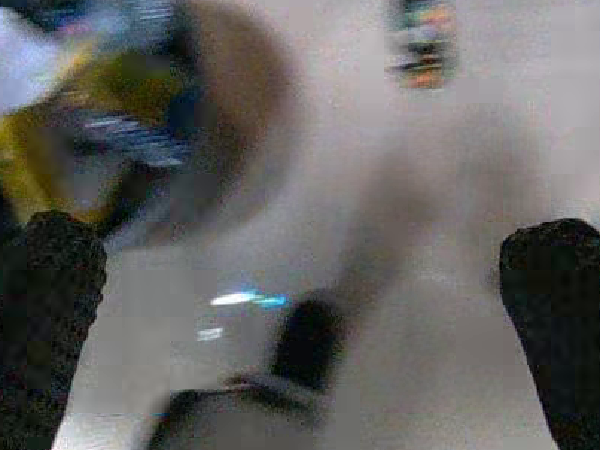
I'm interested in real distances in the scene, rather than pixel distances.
Prompt: how far apart the spot at pixel 578,423 and the spot at pixel 362,97
Response: Approx. 60.5 centimeters

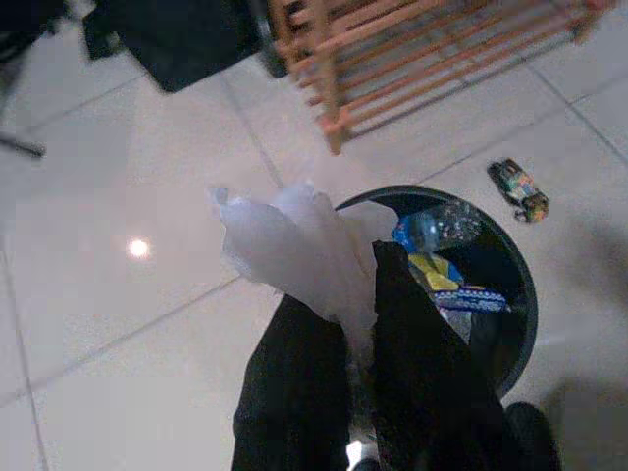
Prompt: how far apart the spot at pixel 6,32 and the spot at pixel 287,81
Response: Approx. 70.4 centimeters

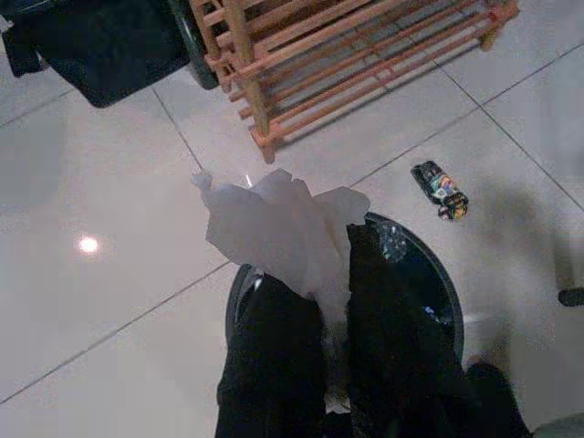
Prompt: how far apart the spot at pixel 314,332 and the spot at pixel 266,89
Response: Approx. 81.8 centimeters

